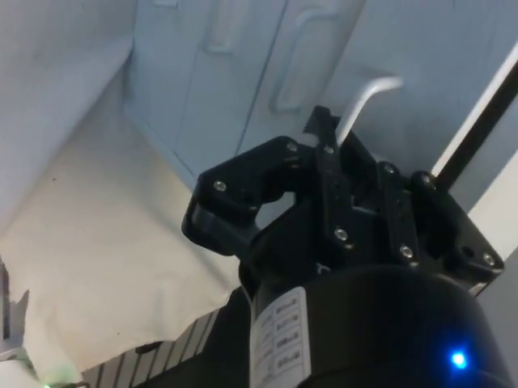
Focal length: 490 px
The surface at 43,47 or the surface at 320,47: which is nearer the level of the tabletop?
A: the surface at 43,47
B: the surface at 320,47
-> A: the surface at 43,47
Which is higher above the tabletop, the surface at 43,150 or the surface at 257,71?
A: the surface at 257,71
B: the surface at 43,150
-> A: the surface at 257,71
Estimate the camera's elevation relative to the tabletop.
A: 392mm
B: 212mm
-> A: 392mm
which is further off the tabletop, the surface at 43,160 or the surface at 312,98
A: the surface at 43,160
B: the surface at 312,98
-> B: the surface at 312,98
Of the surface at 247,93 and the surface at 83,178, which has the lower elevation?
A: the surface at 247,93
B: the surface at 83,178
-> B: the surface at 83,178
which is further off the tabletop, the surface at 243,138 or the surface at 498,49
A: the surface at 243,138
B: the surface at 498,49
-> B: the surface at 498,49
